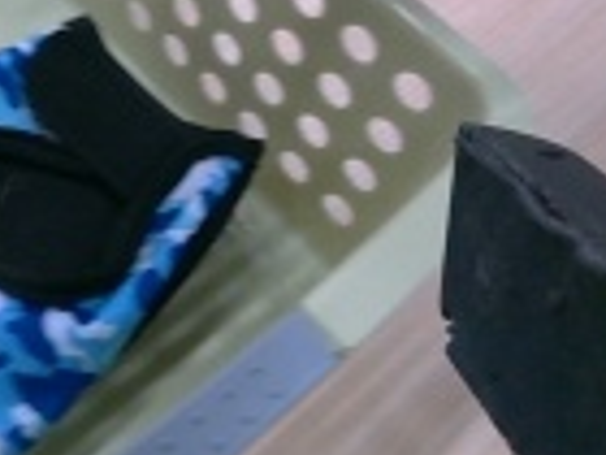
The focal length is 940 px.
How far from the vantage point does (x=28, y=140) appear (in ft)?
0.709

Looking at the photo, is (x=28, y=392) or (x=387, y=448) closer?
(x=28, y=392)

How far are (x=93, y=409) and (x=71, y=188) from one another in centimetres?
5.1

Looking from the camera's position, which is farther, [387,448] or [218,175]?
[387,448]

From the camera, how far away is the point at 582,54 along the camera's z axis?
0.314m

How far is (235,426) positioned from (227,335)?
0.095 meters

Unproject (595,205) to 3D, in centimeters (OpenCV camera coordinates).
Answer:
(2.5, -0.2, 8.8)

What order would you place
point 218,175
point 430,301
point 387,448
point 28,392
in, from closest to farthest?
point 28,392 < point 218,175 < point 387,448 < point 430,301

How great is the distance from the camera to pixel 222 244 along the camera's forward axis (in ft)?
0.801

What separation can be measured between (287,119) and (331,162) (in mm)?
15

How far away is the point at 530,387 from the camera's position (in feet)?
0.299

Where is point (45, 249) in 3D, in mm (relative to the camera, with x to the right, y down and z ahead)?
(-57, 5, 204)

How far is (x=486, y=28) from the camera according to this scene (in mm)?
310

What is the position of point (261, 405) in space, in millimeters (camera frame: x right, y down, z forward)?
(-7, 26, 141)

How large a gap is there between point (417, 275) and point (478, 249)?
60 millimetres

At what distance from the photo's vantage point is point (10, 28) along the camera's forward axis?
259 mm

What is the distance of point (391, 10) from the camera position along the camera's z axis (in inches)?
7.42

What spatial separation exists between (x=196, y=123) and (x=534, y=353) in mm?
154

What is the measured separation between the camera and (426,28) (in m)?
0.187

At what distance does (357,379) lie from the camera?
0.783 feet

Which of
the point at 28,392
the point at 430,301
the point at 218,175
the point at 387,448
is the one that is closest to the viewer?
the point at 28,392

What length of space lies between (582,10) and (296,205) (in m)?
0.141

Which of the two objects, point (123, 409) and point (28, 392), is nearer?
point (28, 392)
